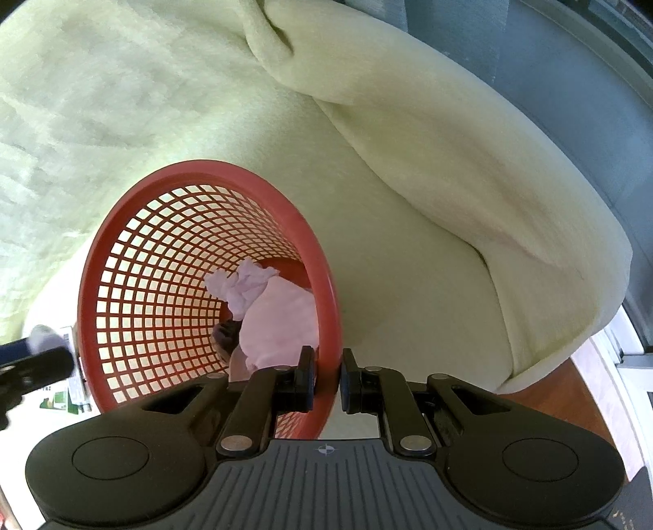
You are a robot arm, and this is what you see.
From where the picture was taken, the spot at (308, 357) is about 10.9 cm away.
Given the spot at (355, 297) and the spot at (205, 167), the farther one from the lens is the spot at (355, 297).
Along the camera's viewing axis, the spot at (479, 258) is 27.6 cm out.
